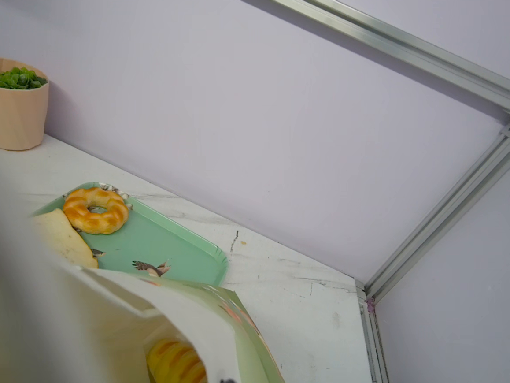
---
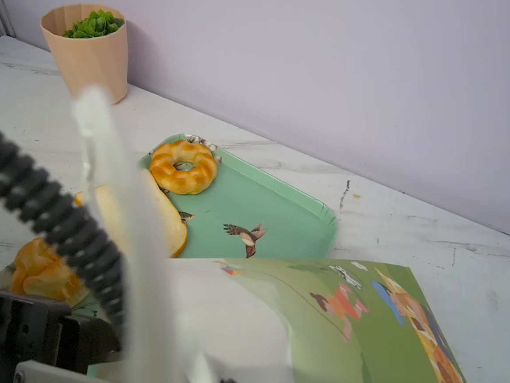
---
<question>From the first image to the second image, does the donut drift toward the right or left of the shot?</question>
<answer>right</answer>
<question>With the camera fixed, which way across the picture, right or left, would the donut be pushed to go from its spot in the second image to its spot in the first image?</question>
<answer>left</answer>
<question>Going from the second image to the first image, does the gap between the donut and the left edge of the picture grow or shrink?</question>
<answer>shrink</answer>
